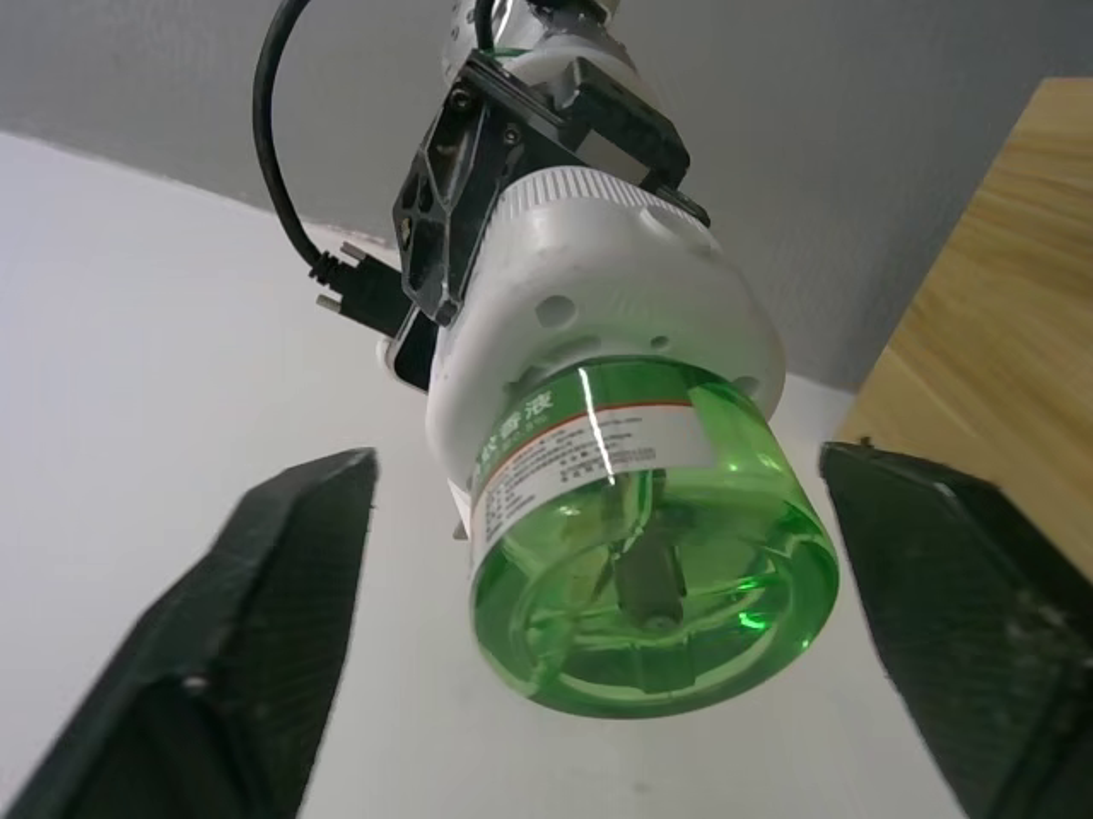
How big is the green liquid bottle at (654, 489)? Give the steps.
True size ≈ 5.4 cm
Edge pixels: (654, 360), (654, 715)
Apparent size = 715 - 360 = 355 px
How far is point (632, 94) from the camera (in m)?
0.171
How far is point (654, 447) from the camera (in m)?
0.084
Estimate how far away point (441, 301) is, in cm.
11.5
